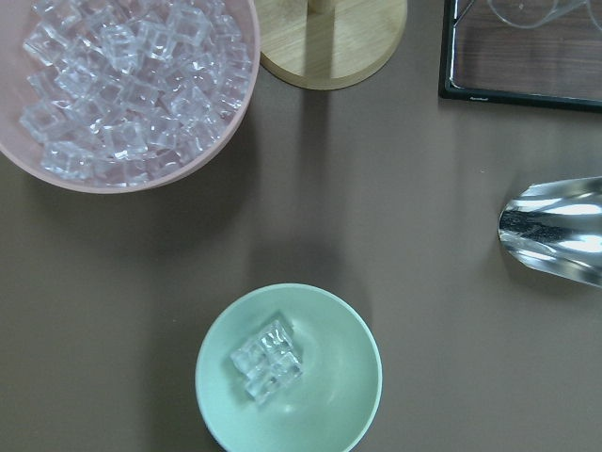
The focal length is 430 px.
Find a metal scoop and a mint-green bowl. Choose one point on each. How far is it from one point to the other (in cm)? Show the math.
Metal scoop: at (554, 231), depth ≈ 33.1 cm
Mint-green bowl: at (343, 390), depth ≈ 33.1 cm
Difference in the image plane ≈ 20.1 cm
Depth difference = 33.1 - 33.1 = 0.0 cm
Straight-line distance = √(difference in the image plane² + depth difference²) = √(20.1² + 0.0²) = 20.1 cm
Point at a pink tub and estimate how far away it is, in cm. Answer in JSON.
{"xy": [123, 85], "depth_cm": 32.6}
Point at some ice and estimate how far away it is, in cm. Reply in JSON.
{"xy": [268, 358], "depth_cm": 34.2}
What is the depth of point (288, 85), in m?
0.372
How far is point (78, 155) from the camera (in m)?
0.300
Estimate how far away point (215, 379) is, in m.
0.327
